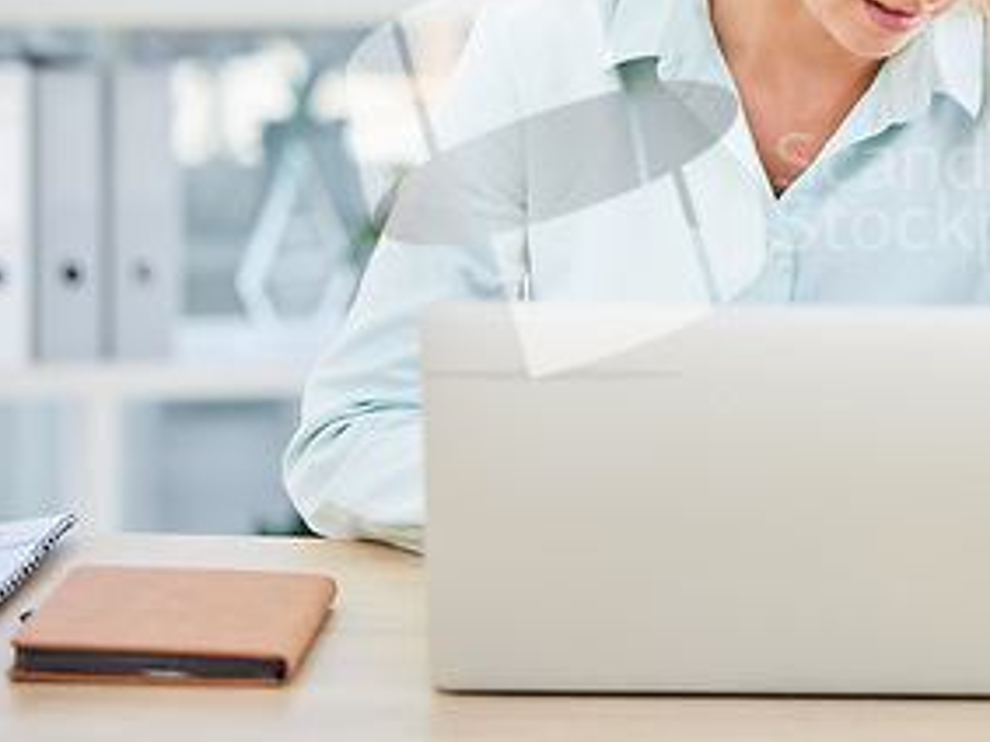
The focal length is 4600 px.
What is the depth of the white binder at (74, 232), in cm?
409.9
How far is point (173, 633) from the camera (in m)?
3.003
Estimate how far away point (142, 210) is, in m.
4.112
